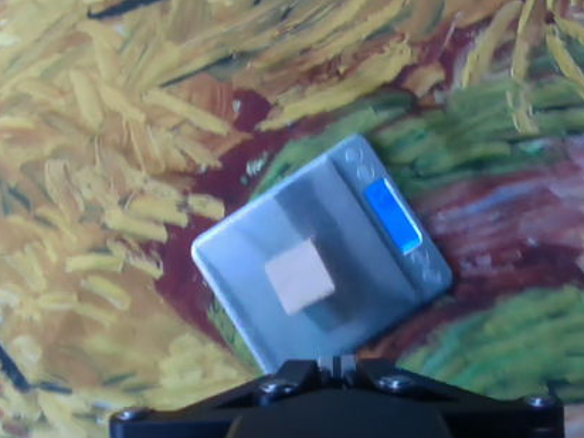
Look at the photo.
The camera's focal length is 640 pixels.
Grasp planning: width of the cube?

1.2 in.

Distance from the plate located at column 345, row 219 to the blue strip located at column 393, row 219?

1.1 in.

